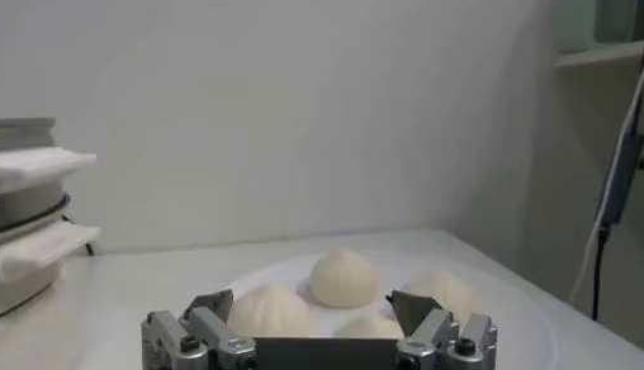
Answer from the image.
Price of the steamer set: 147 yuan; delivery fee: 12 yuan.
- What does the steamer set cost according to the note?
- The steamer set costs 147 yuan.
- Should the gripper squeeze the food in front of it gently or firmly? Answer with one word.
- Gently
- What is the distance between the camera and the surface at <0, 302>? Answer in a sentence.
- The range from the camera to the surface at <0, 302> is 25.9 centimetres.
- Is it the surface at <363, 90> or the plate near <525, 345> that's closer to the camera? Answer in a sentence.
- In the depth comparison of the surface at <363, 90> and the plate near <525, 345>, the closer one is the plate near <525, 345>.
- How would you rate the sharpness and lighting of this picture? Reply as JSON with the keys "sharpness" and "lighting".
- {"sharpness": "slightly soft", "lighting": "dim and even"}
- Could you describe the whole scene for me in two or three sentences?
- Several pale, rounded buns sit on a white plate on a white table, with the open jaws of a gripper in front of them. A stacked appliance with light-coloured handles stands at the left edge, and cables hang on the right. Behind the table is a plain, pale wall.
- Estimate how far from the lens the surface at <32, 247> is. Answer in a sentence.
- In camera coordinates, the surface at <32, 247> has a depth of 26.1 centimetres.
